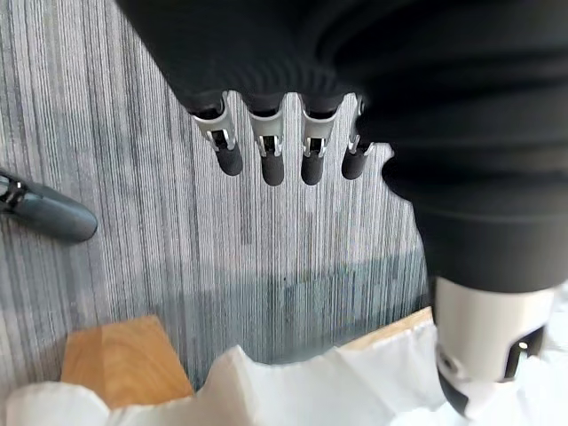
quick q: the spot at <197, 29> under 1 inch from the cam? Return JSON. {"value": false}
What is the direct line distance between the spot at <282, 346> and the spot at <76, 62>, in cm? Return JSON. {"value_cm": 72}
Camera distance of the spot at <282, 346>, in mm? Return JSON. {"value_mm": 745}
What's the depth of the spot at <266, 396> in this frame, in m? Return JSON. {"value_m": 0.31}
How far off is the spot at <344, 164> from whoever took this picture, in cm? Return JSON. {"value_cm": 18}
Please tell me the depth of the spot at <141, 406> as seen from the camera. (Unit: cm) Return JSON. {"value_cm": 31}
